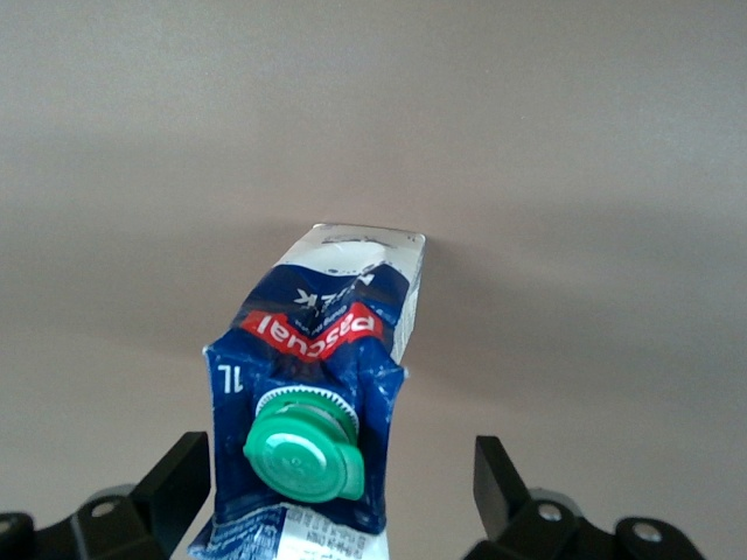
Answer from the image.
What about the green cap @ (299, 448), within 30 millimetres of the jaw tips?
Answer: no
